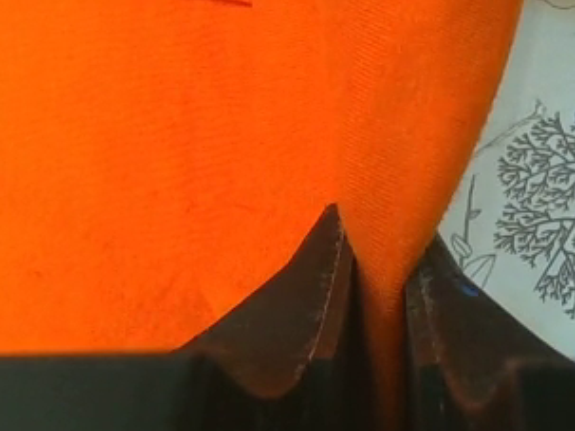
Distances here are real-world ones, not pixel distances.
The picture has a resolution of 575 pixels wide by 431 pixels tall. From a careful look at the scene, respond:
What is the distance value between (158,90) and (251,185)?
30 mm

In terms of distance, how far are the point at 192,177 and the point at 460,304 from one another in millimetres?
89

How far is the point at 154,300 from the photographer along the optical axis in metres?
0.176

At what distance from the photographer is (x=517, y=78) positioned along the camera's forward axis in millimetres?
163

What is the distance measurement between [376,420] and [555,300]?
7.3 cm

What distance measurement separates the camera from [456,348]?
0.261 feet

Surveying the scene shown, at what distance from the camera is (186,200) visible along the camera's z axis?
0.170m

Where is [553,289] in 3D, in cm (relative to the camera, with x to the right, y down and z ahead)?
(6.1, 1.7, 16.6)

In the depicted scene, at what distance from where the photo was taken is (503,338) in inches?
3.23

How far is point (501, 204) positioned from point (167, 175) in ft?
0.247

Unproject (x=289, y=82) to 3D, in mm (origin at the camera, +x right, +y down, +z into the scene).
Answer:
(1, -28, 158)

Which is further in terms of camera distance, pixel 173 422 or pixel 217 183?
pixel 217 183

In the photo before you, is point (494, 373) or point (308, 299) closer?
point (494, 373)

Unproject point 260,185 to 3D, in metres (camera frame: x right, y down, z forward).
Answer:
(-0.005, -0.007, 0.165)

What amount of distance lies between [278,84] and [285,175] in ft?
0.064

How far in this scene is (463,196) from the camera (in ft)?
0.549

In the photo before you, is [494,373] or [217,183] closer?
[494,373]

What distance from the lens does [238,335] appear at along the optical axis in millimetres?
87

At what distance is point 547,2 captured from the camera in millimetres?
160

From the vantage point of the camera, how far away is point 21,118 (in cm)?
17.3

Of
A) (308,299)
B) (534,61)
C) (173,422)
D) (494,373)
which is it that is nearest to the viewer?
(173,422)

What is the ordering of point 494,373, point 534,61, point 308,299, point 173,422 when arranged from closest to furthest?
1. point 173,422
2. point 494,373
3. point 308,299
4. point 534,61
